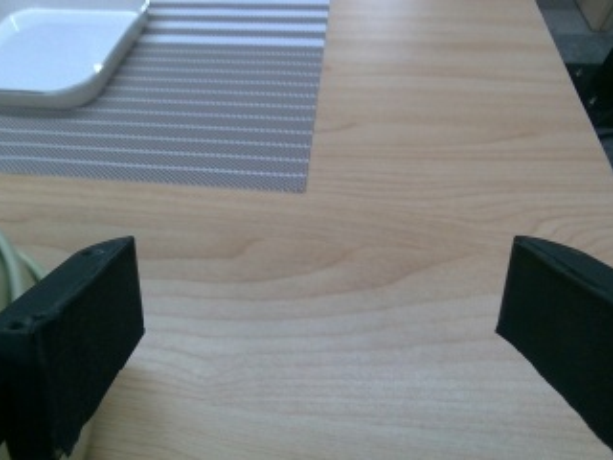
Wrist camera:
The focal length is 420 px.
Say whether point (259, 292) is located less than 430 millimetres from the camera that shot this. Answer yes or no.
Yes
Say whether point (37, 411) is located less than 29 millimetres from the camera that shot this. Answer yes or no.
No
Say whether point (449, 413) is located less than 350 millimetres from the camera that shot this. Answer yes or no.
Yes
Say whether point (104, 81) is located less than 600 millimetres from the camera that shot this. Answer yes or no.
Yes
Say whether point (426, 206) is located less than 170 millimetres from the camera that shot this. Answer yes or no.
No
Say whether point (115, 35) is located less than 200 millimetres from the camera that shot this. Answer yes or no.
No
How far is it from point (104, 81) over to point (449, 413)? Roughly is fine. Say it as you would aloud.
Three hundred millimetres
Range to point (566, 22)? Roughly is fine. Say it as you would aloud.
One thousand six hundred thirty-five millimetres
